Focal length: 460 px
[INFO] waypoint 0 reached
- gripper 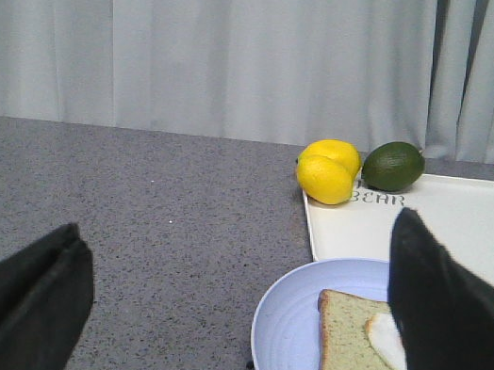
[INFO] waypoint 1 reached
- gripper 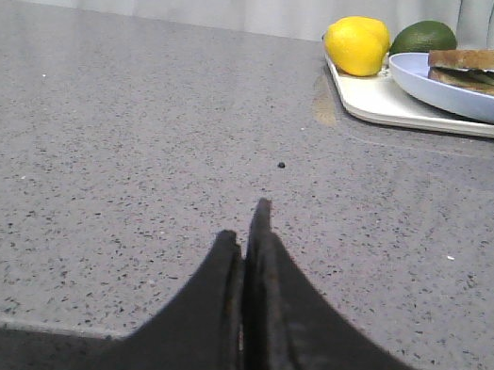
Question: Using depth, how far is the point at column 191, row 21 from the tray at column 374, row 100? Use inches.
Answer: The distance from the point at column 191, row 21 to the tray at column 374, row 100 is 14.9 in.

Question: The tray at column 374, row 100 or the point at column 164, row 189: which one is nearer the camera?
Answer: Of the tray at column 374, row 100 and the point at column 164, row 189, the one in front from the camera's view is the point at column 164, row 189.

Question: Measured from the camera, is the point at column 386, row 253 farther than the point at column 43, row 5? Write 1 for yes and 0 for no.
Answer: 0

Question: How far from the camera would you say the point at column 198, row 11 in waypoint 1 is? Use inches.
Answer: The point at column 198, row 11 in waypoint 1 appears at a camera distance of 28.9 in.

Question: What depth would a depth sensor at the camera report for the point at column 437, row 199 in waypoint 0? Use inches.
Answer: From where the picture was taken, the point at column 437, row 199 in waypoint 0 is about 25.8 in away.

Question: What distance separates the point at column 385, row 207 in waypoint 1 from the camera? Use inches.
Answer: The estimated depth of the point at column 385, row 207 in waypoint 1 from the camera is 11.8 in.

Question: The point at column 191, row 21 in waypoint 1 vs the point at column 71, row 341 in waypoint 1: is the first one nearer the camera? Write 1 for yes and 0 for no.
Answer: 0

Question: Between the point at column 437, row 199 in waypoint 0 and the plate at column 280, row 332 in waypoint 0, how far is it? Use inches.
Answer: Measured in 3D, the distance from the plate at column 280, row 332 in waypoint 0 to the point at column 437, row 199 in waypoint 0 is 14.7 in.

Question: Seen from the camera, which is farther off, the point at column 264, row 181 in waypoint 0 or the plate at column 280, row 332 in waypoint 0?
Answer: As for the point at column 264, row 181 in waypoint 0 and the plate at column 280, row 332 in waypoint 0, the farther away is the point at column 264, row 181 in waypoint 0.

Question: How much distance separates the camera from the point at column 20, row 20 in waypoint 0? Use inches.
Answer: Looking through the camera, the point at column 20, row 20 in waypoint 0 is about 27.6 in away.

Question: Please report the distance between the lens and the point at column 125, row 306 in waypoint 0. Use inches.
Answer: The point at column 125, row 306 in waypoint 0 sits 16.2 in from the camera.

